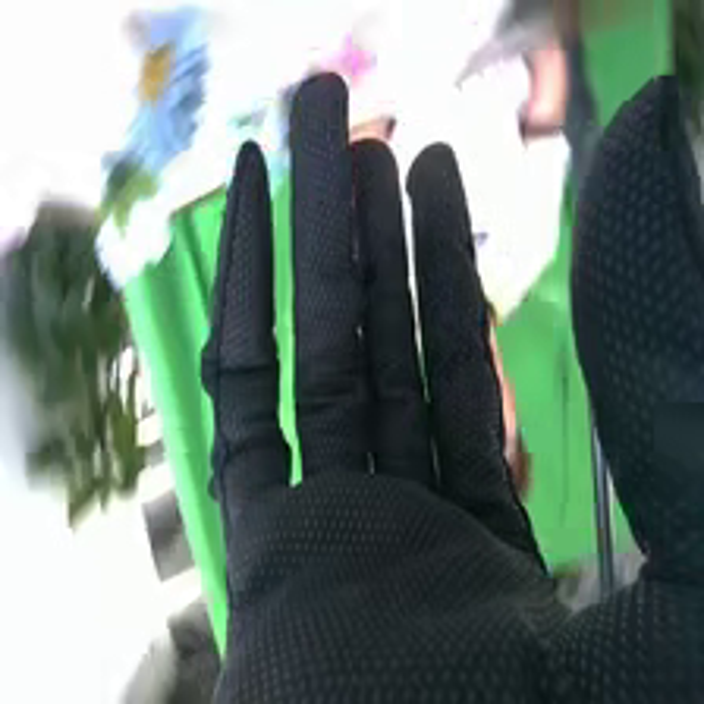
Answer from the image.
Along the camera's viewing axis, the blurred blue flower seen at (171, 80) is 14 centimetres out.
The direct distance between the blurred blue flower seen at (171, 80) and the surface at (33, 67) works out to 4 centimetres.
The direct distance between the surface at (183, 33) and the surface at (111, 45) works out to 2 centimetres.
The camera is separated from the surface at (111, 45) by 11 centimetres.
The camera is separated from the surface at (83, 86) by 12 centimetres.
The range from the camera to the surface at (183, 33) is 12 centimetres.
The surface at (33, 67) sits 11 centimetres from the camera.
